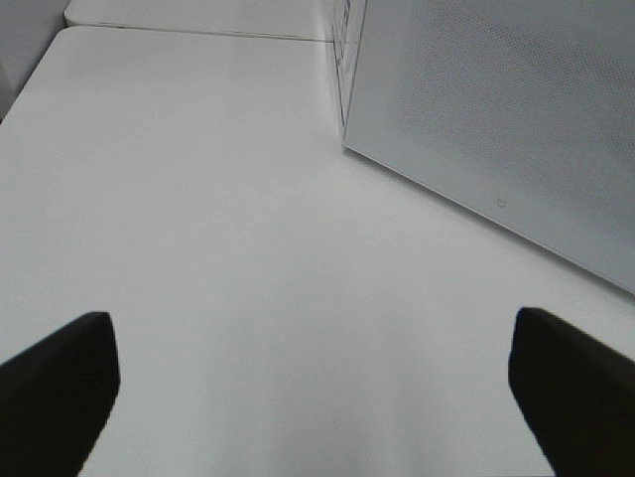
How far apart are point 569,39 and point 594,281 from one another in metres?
0.226

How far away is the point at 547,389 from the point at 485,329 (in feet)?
1.013

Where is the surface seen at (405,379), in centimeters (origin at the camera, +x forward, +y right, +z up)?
(36.4, 6.6, -12.0)

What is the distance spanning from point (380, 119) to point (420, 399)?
9.65 inches

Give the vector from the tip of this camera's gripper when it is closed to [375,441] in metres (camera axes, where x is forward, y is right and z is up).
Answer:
(0.212, 0.041, -0.120)

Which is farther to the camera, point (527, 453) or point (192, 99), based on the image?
point (192, 99)

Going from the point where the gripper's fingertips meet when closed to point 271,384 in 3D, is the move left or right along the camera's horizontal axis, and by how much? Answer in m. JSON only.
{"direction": "left", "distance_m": 0.032}

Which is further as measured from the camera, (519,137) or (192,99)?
(192,99)

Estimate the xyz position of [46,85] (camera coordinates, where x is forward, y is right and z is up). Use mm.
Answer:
(566, -308, 150)

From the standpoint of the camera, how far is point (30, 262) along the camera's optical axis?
407 millimetres

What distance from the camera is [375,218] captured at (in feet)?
1.536

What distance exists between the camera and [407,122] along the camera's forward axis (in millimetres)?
429

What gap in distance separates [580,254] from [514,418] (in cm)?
16.0

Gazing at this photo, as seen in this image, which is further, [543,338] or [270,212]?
[270,212]

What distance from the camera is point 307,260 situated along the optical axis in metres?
0.429

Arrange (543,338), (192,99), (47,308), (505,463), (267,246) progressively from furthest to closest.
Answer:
1. (192,99)
2. (267,246)
3. (47,308)
4. (505,463)
5. (543,338)

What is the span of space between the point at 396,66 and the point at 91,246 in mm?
301

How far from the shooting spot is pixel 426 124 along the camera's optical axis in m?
0.418

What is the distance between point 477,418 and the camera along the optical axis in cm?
34.9

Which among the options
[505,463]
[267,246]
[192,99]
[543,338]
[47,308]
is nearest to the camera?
[543,338]

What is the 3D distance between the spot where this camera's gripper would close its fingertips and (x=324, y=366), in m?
0.257

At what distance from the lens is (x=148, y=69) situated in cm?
60.4

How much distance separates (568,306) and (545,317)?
1.148 feet

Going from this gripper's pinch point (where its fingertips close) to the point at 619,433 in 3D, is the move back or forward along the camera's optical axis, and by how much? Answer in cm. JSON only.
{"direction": "back", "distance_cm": 3.7}

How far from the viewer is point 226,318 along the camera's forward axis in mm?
386

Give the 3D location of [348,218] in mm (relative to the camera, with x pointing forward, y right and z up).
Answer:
(466, 32, -1)

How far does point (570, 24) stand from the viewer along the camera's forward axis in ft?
1.004
